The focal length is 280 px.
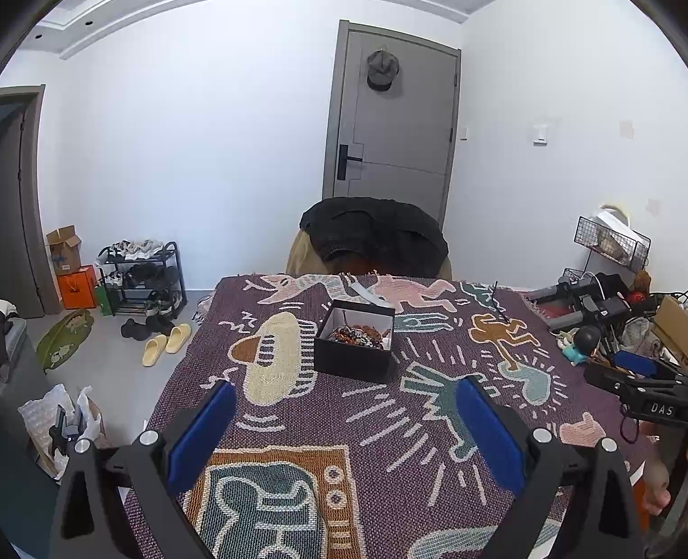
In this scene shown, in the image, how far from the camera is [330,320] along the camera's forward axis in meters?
0.434

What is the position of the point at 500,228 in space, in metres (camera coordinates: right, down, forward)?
(0.838, -0.290, 1.305)

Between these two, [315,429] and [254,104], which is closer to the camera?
[315,429]

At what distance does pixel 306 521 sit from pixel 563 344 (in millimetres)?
608

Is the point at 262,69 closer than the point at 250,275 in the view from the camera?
No

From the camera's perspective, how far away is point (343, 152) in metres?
1.651

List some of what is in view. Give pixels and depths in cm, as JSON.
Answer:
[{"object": "shoe rack", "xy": [141, 274], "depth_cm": 154.4}, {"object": "table", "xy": [391, 422], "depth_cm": 30.4}, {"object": "black jacket", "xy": [373, 237], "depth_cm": 84.1}, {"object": "black open box", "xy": [354, 346], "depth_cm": 35.2}]

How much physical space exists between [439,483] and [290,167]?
69.60 inches

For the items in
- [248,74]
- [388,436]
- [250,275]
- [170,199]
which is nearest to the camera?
[388,436]

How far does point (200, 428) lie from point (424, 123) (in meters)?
2.006

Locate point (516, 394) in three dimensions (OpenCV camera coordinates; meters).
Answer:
(0.273, 0.176, 0.347)

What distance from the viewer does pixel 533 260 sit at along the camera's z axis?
106.3cm

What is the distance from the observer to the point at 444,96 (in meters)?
1.540

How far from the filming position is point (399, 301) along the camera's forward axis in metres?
0.600

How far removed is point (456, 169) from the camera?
171.7 centimetres

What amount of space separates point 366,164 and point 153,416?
1.769 meters

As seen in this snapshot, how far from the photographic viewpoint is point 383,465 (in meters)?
0.247

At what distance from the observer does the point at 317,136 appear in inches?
62.56
